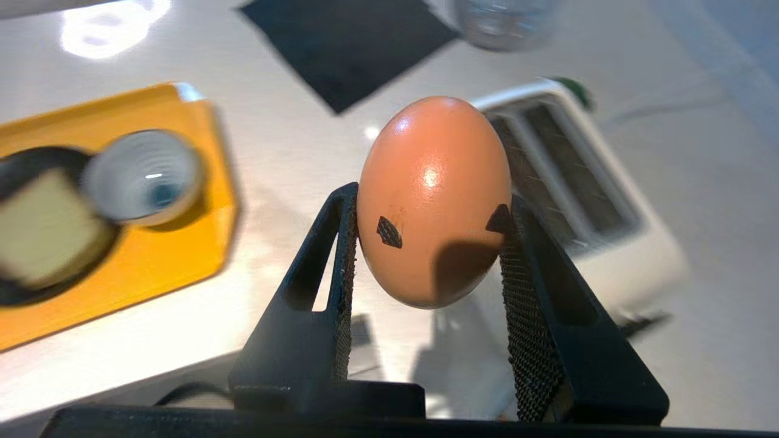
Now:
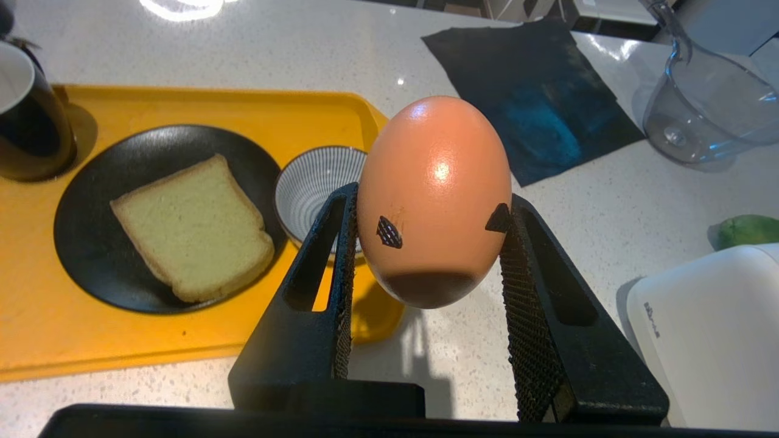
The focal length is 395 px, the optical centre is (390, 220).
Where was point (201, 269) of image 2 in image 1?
[47, 259]
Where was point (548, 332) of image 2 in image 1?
on the gripper
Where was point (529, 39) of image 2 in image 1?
out of view
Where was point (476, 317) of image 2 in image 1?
[296, 237]
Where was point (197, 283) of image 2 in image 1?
[44, 271]
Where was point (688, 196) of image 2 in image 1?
[501, 79]
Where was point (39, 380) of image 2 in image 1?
out of view
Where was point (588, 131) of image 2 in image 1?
[402, 46]
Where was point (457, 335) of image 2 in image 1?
[279, 255]
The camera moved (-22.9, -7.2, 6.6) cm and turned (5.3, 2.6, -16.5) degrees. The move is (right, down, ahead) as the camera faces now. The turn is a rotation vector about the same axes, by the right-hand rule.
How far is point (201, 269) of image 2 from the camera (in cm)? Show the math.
In image 1: (47, 259)
Lens distortion: small
Without the rotation = (47, 259) rotated by (-5.3, -2.6, 16.5) degrees = (12, 191)
Parallax in x = 12 - 201 = -189 px
Pixels from centre = 12 - 390 = -378 px
Depth = (focal length * move right - pixels from centre * move ahead) / parallax = (395 * (-22.9) - (-378) * 6.6) / (-189) = (-9045.5 - (-2494.8)) / (-189) = -6550.7 / (-189) = 34.7 cm
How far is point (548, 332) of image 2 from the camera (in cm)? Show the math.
In image 1: it moves with the camera, so can't triangulate
Depth by eye ~ 7.7 cm
